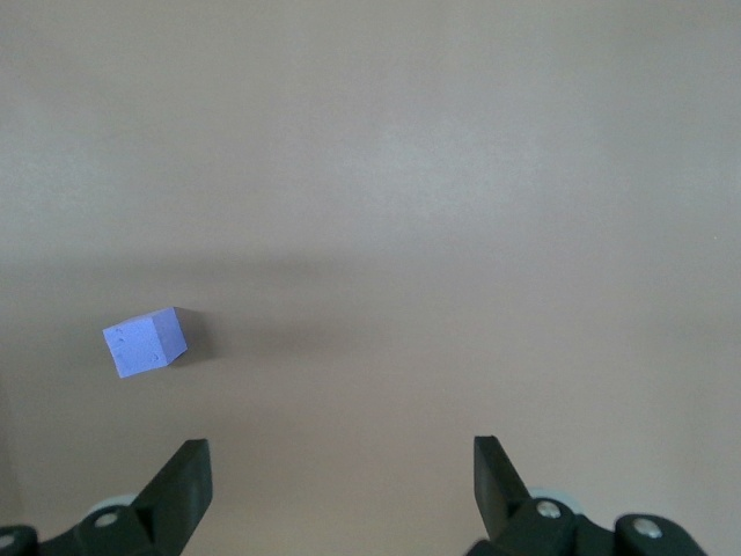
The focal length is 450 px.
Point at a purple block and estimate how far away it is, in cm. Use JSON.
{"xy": [145, 342], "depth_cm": 51.3}
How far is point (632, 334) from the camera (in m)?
0.603
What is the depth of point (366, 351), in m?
0.593
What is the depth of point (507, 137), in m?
0.557
